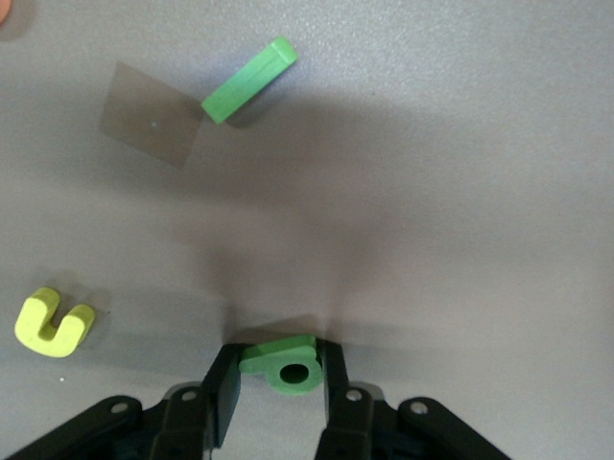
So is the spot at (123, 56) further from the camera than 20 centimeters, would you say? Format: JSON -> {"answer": false}
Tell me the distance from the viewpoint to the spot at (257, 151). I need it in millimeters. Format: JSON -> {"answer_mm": 126}
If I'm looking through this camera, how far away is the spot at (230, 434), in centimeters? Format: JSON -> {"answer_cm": 17.3}
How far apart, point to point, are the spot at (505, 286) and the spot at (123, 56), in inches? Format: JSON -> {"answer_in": 6.3}
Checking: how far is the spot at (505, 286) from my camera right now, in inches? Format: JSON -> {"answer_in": 5.8}
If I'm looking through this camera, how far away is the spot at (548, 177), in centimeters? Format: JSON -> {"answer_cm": 13.1}
